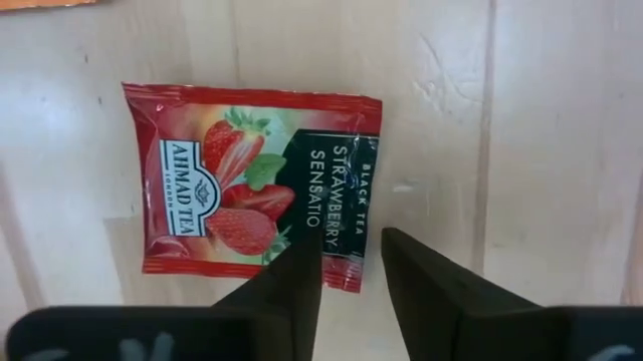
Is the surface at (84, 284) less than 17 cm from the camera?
yes

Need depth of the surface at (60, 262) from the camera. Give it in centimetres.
11.0 cm

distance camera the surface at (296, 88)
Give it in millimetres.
88 mm

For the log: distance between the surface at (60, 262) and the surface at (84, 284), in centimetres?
1.1 cm

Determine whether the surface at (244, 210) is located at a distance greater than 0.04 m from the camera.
yes

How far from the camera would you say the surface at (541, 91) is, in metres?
0.084 m

